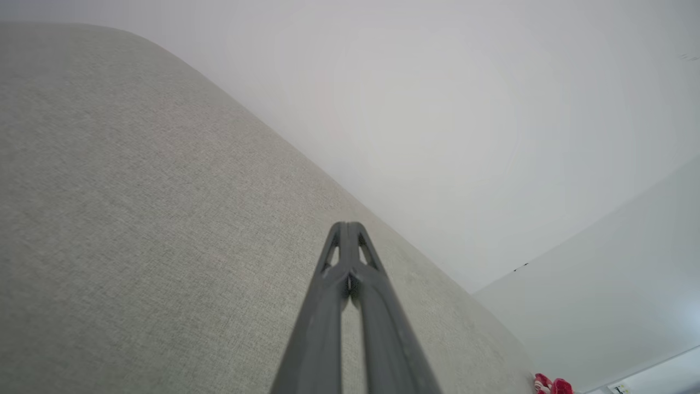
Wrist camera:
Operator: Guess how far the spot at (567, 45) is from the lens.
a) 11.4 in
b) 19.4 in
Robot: b
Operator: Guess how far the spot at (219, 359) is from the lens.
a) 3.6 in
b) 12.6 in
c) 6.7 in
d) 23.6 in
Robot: c
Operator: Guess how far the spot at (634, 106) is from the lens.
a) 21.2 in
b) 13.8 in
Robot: a
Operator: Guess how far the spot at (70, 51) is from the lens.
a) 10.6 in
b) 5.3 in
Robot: a
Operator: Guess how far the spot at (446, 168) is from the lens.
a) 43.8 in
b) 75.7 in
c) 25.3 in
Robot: c
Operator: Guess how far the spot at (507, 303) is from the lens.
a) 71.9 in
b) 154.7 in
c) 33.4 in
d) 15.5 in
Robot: c
